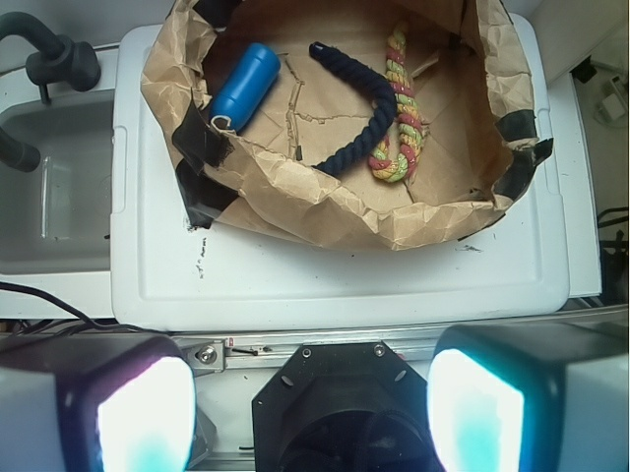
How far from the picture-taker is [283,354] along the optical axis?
26.3 cm

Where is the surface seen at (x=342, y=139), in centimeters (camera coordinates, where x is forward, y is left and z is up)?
(26.3, -3.5, 8.3)

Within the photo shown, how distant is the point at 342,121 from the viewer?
0.265 meters

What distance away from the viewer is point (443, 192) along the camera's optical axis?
0.850ft

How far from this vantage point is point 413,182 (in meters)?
0.259

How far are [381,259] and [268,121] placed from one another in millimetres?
146

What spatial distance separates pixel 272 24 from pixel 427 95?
146mm

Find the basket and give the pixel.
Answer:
(325,201)

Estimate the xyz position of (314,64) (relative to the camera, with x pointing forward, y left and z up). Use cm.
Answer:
(27.0, -1.3, 15.0)

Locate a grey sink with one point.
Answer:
(48,187)

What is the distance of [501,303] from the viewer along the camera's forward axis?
26.3cm

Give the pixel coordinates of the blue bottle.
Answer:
(243,85)

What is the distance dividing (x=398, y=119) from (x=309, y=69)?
86mm

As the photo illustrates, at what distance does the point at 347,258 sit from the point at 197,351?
14.6 centimetres

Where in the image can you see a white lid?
(344, 284)

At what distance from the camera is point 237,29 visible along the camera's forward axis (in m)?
0.270

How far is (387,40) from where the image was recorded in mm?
269

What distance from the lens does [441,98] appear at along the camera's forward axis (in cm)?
26.4
